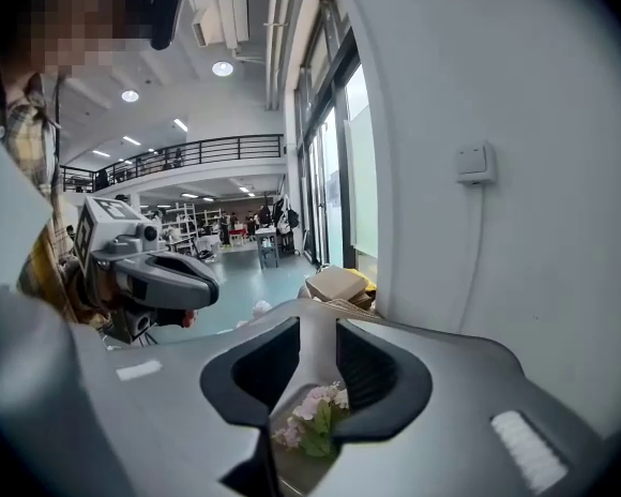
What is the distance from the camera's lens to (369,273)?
4.856 feet

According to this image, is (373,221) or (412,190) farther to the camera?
(373,221)

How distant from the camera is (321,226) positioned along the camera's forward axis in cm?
249.6

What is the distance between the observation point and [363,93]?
3.335ft

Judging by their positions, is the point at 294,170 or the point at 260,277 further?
the point at 294,170

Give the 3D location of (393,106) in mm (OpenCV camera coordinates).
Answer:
(285, -493, 405)

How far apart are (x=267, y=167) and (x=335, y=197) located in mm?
3610

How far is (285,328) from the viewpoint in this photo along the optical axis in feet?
0.29

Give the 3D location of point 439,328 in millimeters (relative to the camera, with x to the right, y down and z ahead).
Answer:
(377, 242, 374)

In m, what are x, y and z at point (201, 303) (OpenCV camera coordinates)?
(-0.093, 0.048, 0.123)

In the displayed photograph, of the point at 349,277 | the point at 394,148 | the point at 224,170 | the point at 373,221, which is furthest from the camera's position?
the point at 224,170

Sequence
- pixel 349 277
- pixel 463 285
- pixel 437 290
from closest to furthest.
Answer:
pixel 463 285, pixel 437 290, pixel 349 277

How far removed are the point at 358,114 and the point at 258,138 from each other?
437.5 cm

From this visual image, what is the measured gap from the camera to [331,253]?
233.4cm

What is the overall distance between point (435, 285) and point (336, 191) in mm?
1666

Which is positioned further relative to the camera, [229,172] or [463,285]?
[229,172]

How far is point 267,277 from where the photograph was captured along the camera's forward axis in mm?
2935

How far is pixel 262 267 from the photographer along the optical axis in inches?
136.91

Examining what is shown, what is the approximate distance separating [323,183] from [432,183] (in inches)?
80.81

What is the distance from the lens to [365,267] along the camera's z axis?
5.094ft

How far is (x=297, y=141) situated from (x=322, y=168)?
2.16m

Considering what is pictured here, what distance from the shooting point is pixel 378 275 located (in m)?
0.64

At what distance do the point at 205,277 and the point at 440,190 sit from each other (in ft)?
1.69
